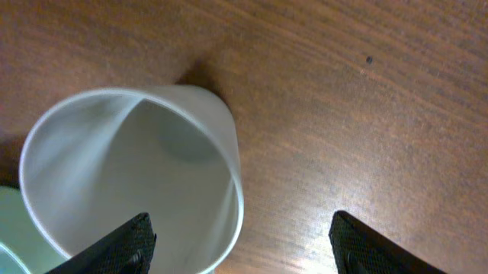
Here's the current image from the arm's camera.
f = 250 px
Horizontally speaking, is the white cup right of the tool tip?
No
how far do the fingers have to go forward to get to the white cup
6.1 centimeters
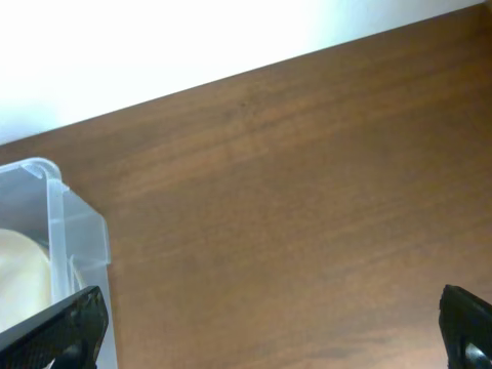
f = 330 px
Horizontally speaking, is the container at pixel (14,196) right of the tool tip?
No
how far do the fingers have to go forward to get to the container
23.8 centimeters
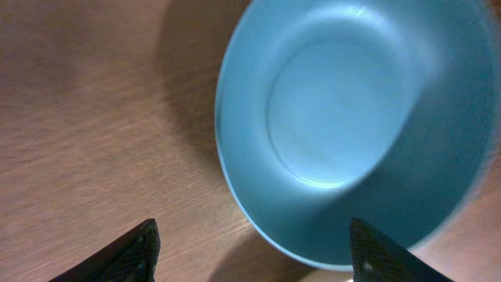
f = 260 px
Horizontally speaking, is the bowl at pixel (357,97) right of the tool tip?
Yes
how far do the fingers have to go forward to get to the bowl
12.9 centimeters
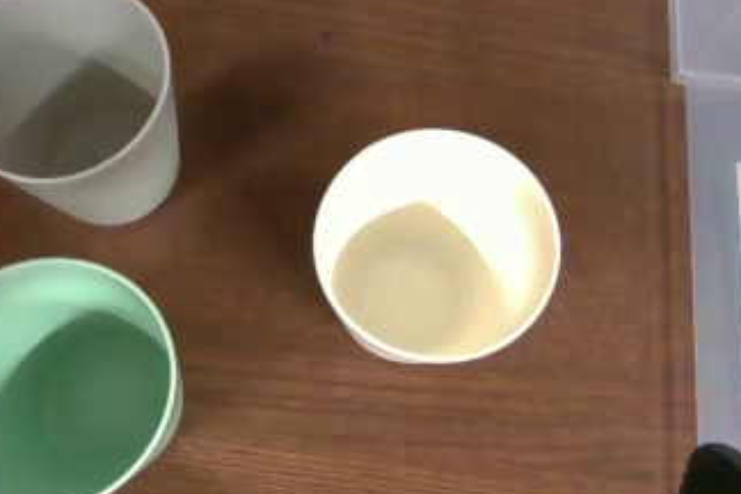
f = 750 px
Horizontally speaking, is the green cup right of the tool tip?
No
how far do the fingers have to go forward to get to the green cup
16.2 centimeters
